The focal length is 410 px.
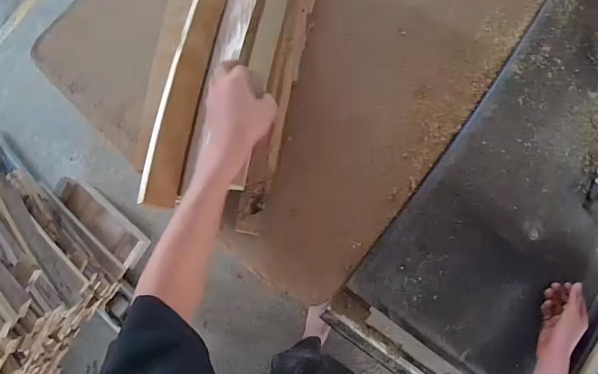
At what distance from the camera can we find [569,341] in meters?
0.496

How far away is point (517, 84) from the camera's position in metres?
0.670

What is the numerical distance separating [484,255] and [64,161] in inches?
63.47

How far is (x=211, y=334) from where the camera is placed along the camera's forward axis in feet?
4.636

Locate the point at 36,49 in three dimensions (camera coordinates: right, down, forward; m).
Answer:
(-0.561, -0.293, 0.712)

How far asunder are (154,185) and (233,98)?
0.173 meters

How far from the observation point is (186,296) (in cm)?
42.9

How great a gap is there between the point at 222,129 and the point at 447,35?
1.621 feet

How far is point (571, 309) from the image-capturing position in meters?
0.525

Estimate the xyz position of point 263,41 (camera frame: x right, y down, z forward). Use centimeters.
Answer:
(-5.5, -21.8, 59.0)

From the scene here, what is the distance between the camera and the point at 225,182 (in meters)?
0.476

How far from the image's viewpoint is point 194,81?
0.616m

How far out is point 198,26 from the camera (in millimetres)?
629

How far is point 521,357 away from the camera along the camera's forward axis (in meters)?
0.581

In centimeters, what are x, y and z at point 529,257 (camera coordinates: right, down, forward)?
(39.0, 12.0, 61.2)

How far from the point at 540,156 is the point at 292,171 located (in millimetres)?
440
